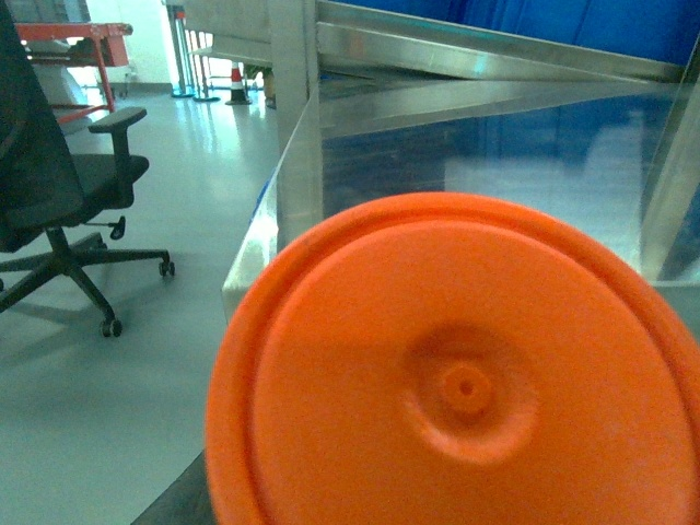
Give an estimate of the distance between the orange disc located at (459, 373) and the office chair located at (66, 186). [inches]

~55.4 in

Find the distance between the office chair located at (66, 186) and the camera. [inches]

~46.9 in

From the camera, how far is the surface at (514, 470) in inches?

~2.5 in

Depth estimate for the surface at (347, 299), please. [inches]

~2.8 in

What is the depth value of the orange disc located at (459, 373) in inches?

~2.7 in

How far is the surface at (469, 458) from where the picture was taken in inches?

~2.6 in

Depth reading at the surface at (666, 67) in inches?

~27.1 in

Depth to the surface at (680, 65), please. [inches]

~27.4 in

